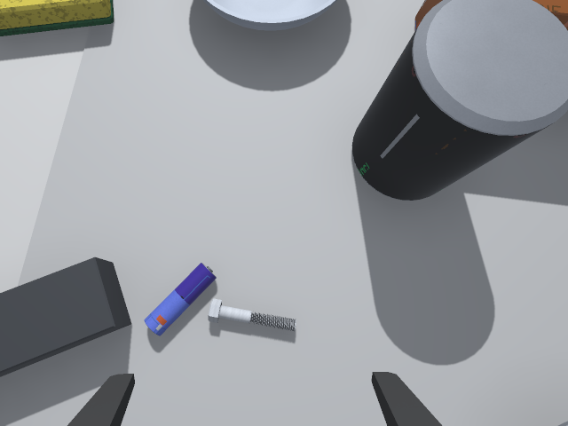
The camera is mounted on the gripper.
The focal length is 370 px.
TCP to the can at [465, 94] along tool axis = 8 centimeters
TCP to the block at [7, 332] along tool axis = 9 centimeters
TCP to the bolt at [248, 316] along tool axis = 11 centimeters
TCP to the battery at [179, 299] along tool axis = 11 centimeters
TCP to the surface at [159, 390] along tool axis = 9 centimeters
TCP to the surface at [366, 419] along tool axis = 8 centimeters
